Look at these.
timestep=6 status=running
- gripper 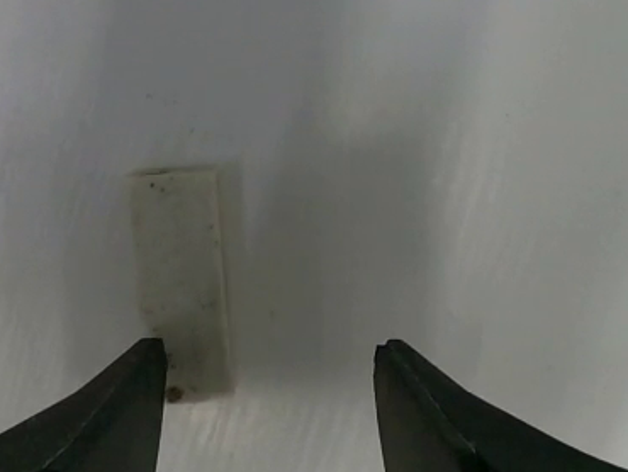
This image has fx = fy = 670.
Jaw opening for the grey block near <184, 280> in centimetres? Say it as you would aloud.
two centimetres
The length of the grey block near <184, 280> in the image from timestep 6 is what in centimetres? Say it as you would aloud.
five centimetres
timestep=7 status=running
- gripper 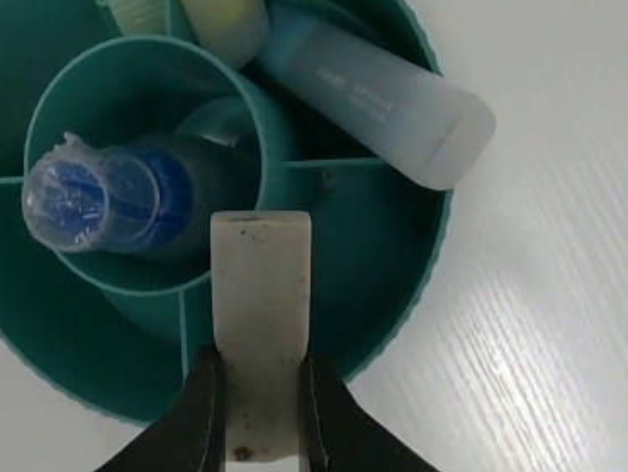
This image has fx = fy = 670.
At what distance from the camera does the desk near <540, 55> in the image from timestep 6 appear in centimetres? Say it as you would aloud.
fifteen centimetres
